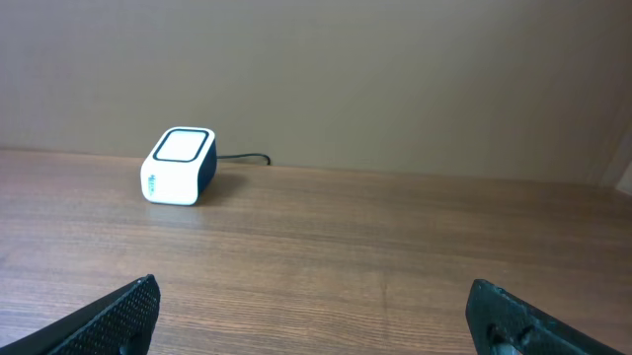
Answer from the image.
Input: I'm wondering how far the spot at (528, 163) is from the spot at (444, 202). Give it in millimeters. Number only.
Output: 226
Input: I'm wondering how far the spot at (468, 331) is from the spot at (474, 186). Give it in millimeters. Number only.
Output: 353
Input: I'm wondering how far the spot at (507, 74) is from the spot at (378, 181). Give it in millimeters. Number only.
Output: 288
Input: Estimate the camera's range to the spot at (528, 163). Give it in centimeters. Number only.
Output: 61.8
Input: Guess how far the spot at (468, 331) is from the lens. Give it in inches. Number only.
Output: 12.0
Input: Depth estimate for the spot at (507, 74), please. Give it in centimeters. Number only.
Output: 55.1
